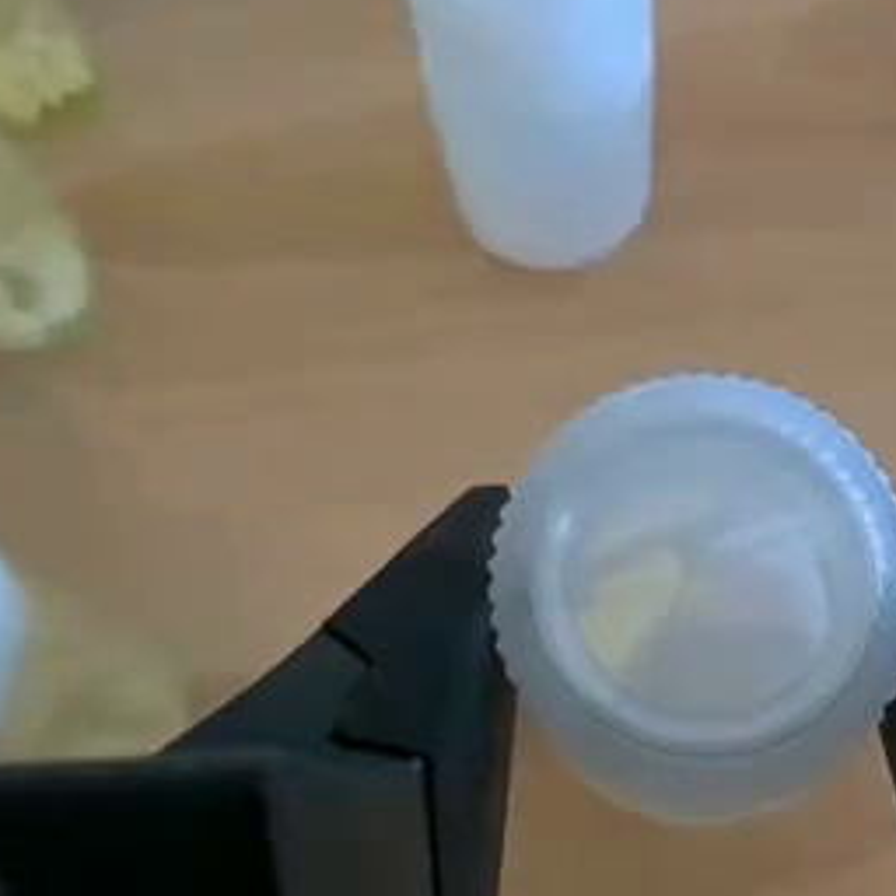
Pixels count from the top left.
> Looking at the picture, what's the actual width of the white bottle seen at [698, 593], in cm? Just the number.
3
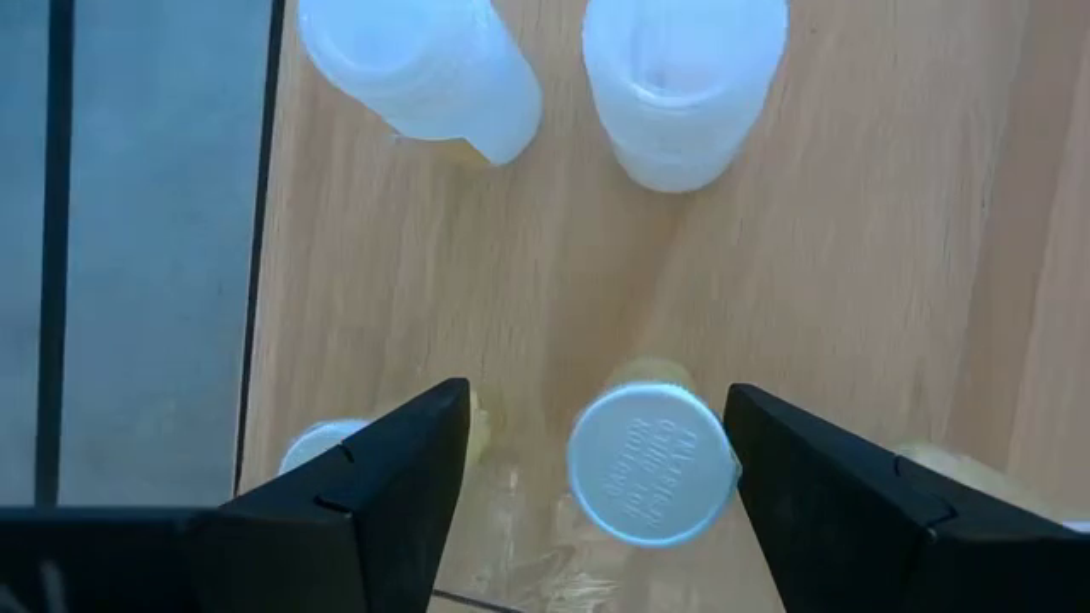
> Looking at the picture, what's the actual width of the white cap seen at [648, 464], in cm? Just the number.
3
